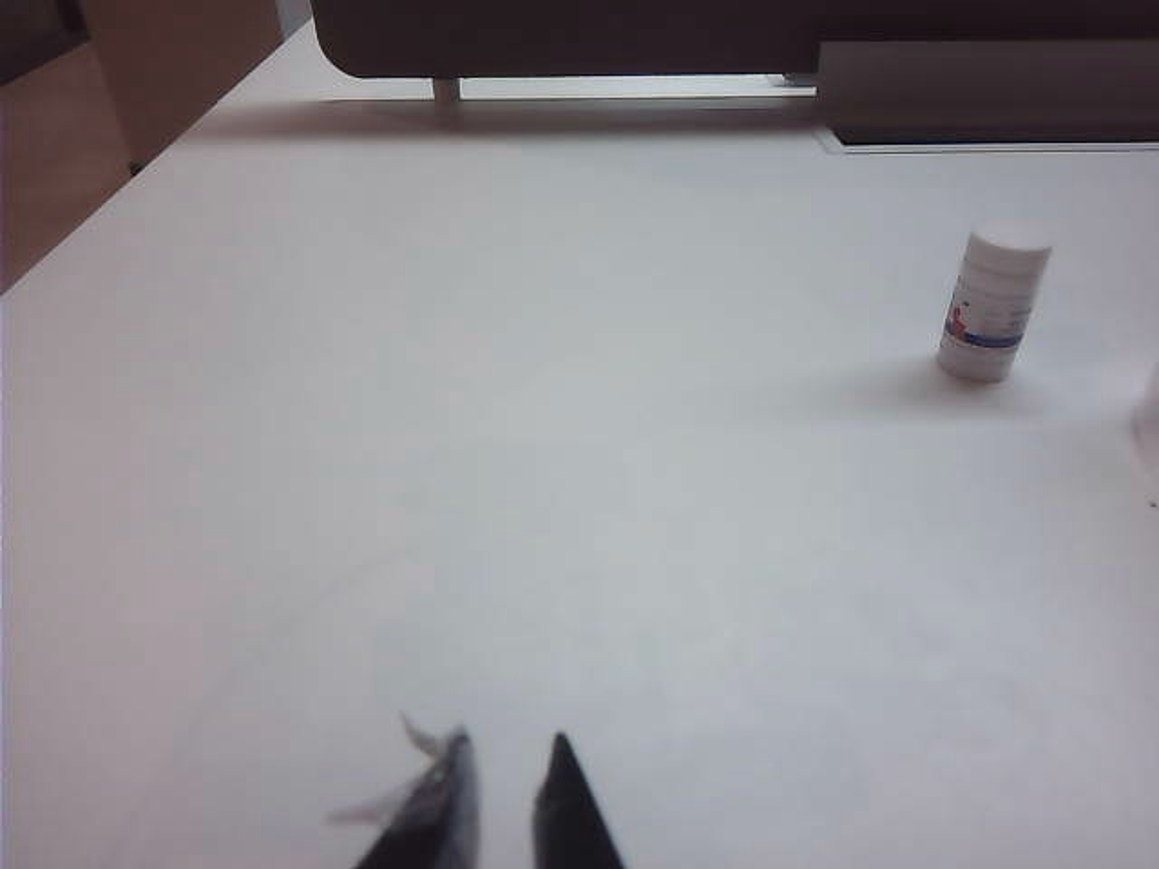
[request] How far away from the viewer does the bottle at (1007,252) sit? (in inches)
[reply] 13.1 in
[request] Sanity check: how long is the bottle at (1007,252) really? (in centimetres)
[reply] 6.7 cm
